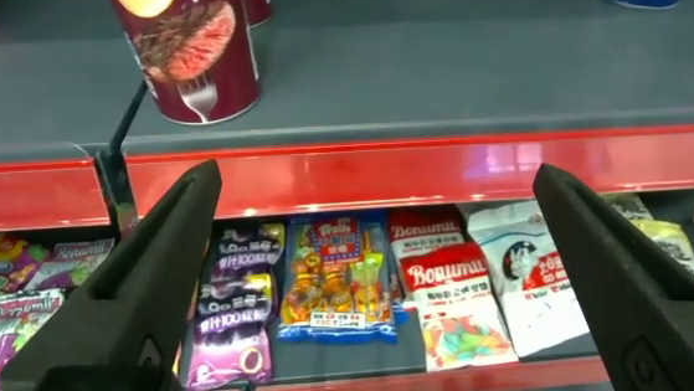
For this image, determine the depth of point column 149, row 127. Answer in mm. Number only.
246
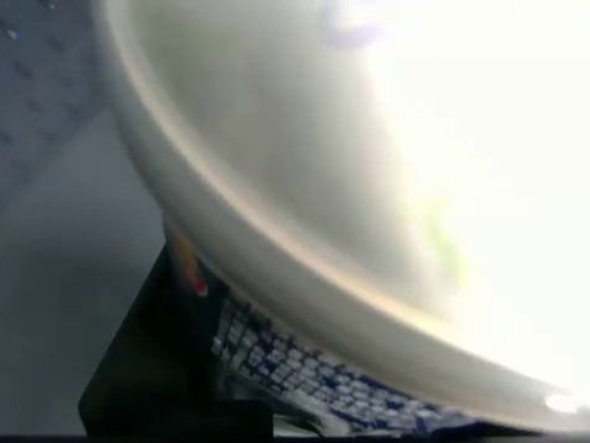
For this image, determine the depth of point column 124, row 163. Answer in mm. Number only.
250
